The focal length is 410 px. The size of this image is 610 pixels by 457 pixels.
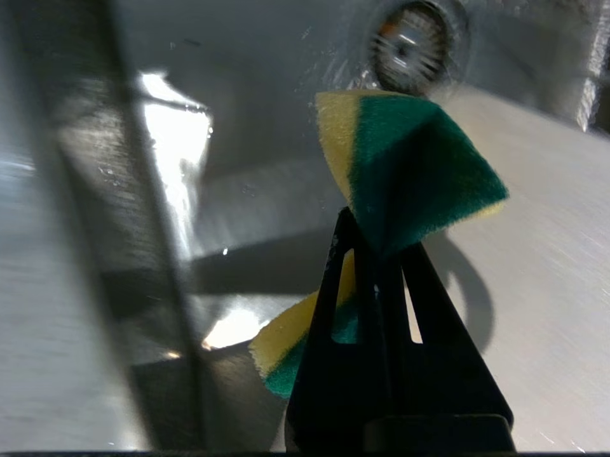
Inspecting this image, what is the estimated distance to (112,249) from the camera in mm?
351

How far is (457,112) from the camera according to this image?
1.398ft

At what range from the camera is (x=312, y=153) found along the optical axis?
0.386 metres

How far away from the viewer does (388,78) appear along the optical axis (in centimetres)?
40.2

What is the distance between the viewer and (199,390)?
393mm

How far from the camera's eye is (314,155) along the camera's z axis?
386 mm

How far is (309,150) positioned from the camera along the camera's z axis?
1.262 feet

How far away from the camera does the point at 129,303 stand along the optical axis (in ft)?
1.195

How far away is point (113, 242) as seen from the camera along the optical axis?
13.79 inches
